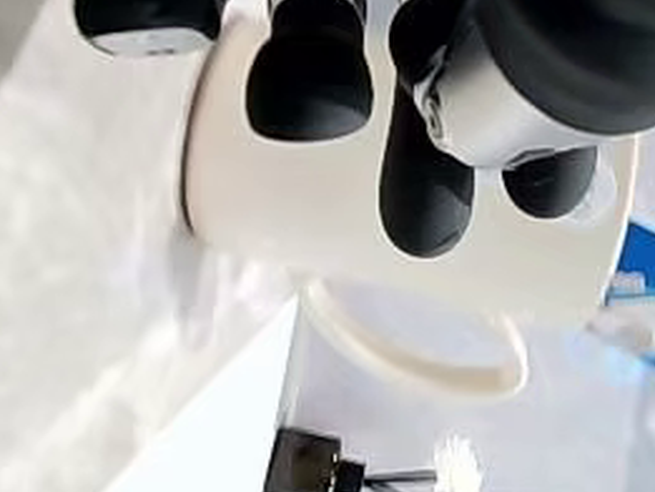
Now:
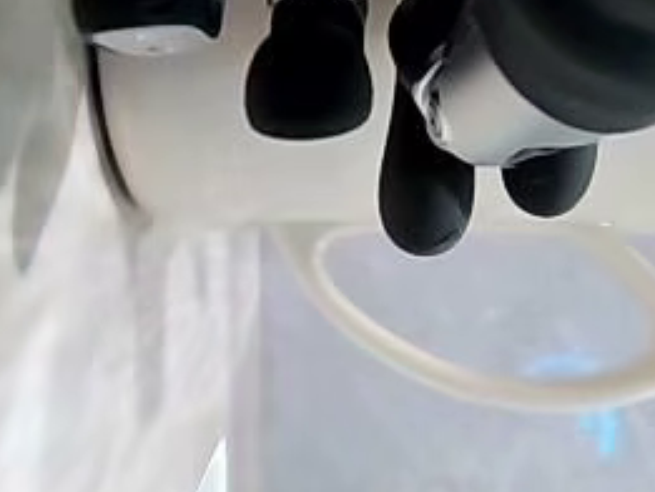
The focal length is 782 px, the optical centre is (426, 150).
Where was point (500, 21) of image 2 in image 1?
on the gripper
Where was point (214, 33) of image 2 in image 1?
on the gripper
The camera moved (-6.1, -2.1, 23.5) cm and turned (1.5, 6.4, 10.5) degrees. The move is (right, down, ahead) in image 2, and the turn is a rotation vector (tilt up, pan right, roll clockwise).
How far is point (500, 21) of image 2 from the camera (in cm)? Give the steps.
In image 1: it moves with the camera, so can't triangulate
Estimated depth ≈ 8.0 cm
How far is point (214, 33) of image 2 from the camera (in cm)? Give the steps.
In image 1: it moves with the camera, so can't triangulate
Estimated depth ≈ 13.1 cm
